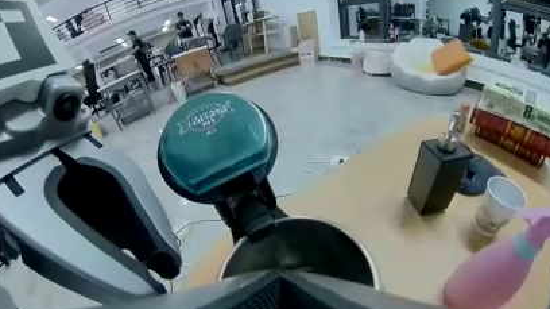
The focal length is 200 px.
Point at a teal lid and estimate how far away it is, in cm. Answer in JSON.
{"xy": [217, 138], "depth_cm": 13.5}
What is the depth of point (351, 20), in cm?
306.0
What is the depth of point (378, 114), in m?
1.67
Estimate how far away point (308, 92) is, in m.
2.36
